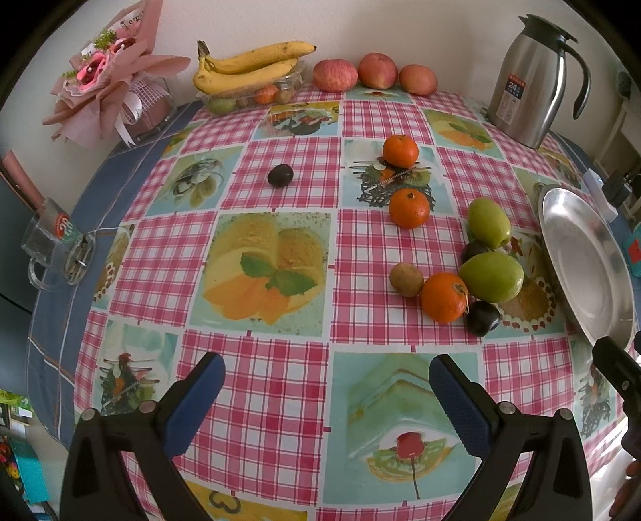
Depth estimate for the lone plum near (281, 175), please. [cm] Its depth is about 22.9 cm.
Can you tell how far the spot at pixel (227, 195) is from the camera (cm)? I'd estimate 24.4 cm.
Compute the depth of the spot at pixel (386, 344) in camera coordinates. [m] About 0.171 m from the camera.
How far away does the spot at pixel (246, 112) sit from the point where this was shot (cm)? Around 32.7 cm.
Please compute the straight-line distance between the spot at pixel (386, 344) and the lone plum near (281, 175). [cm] Just about 18.6 cm.
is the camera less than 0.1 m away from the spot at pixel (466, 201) No.
